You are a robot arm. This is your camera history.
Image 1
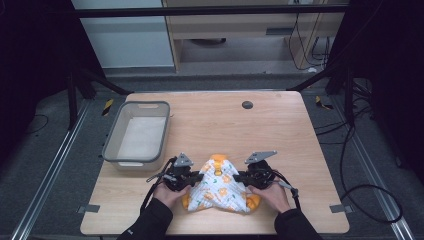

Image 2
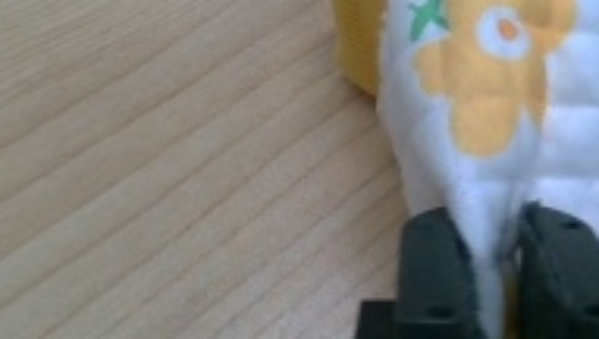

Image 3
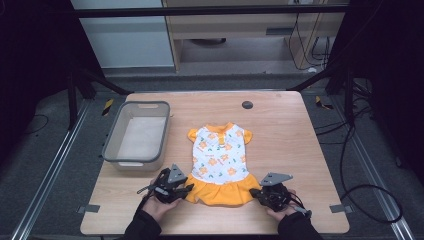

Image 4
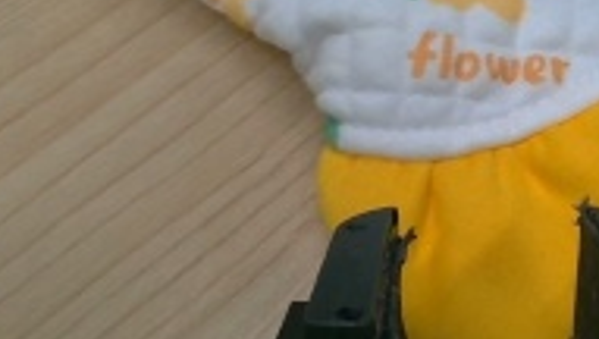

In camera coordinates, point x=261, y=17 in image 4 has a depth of 14.2 cm.
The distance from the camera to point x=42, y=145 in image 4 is 15.2 cm.
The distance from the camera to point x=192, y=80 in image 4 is 15.4 cm.
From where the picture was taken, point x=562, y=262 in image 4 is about 10.7 cm away.
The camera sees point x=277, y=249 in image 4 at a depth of 13.0 cm.
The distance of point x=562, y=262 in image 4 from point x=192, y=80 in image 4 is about 8.7 cm.
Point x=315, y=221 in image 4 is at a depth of 13.1 cm.
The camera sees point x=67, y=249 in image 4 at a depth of 13.9 cm.
